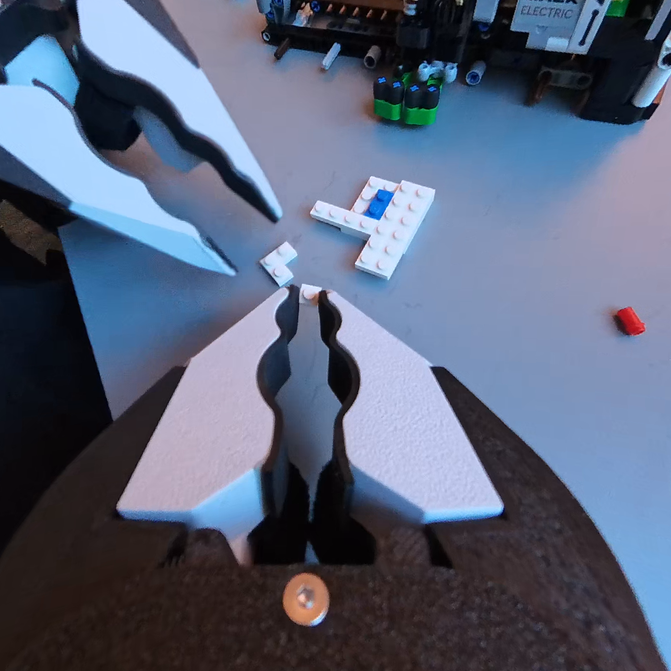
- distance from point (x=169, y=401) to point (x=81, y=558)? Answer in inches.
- roughly 1.3 in
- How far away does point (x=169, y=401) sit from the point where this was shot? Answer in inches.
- roughly 3.3 in
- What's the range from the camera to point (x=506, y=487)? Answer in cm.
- roughly 6.9 cm
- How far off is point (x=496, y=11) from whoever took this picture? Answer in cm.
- roughly 17.3 cm
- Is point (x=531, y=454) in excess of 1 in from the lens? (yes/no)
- yes
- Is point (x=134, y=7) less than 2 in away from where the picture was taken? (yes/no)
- no
